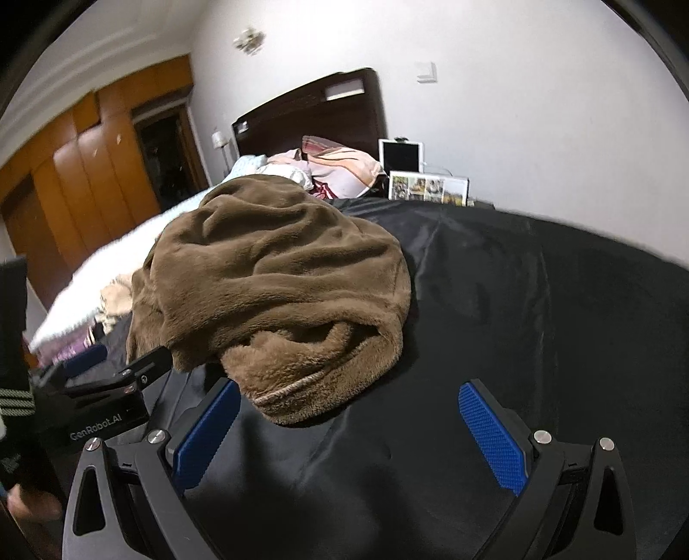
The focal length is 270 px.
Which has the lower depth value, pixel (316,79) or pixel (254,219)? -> Pixel (254,219).
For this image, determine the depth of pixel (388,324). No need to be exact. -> 23 centimetres.
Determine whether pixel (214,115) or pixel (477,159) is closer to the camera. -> Pixel (477,159).
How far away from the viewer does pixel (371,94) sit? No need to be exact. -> 94 centimetres.
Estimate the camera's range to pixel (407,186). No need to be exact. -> 84 centimetres.
